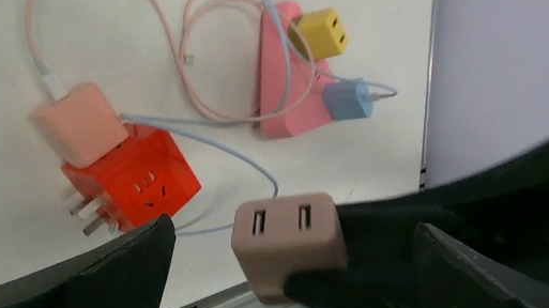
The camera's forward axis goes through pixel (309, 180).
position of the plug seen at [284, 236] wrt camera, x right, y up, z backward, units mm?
[-10, -21, -156]
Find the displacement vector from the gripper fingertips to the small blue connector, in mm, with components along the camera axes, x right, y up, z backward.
[47, 101, -298]
